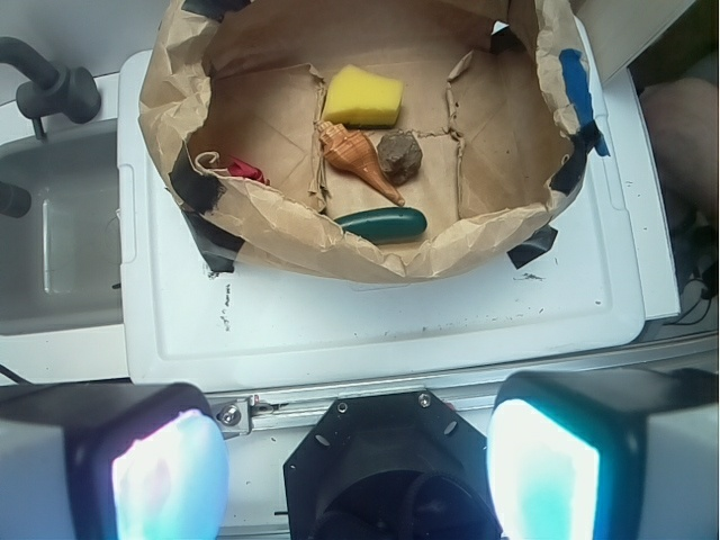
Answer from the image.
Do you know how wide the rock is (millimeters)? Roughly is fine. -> 32
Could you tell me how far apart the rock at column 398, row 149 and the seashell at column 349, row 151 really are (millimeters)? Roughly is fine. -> 35
